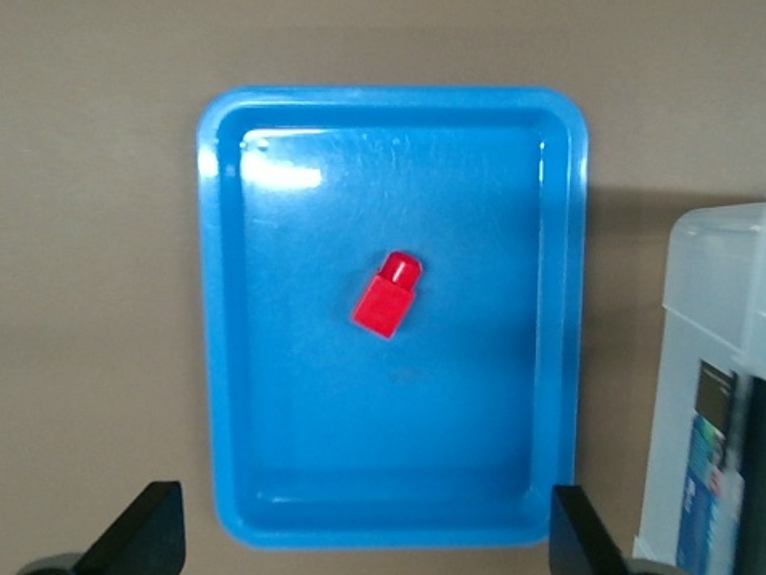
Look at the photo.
[request] How wide do my fingers need to spread to hold the red block, in m?
[reply] 0.032m.
[request] How long do you think the red block is, in m?
[reply] 0.060m.
[request] Could you tell me the width of the blue tray, in m?
[reply] 0.270m.
